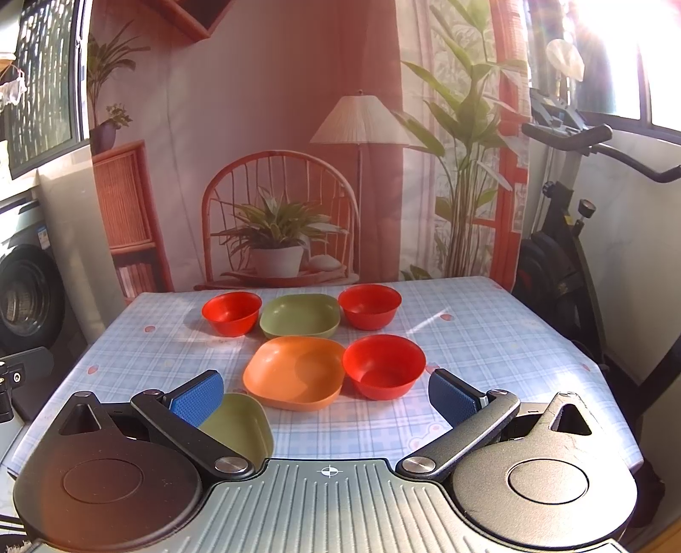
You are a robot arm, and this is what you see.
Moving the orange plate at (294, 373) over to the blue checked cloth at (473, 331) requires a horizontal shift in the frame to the right.
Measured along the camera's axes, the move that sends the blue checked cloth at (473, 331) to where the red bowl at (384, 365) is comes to 7.5 inches to the left, 1.6 inches down and 3.0 inches back.
